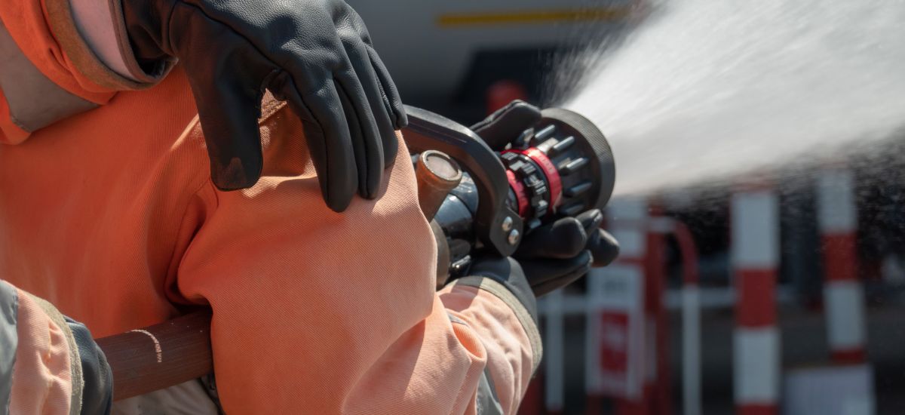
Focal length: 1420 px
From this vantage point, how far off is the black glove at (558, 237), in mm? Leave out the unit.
1234
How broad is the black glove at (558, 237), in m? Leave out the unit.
0.126
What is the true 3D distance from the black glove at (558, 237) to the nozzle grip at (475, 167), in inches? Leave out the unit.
5.3
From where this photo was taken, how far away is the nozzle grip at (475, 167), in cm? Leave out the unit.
113.5
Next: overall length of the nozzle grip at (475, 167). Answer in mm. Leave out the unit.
143
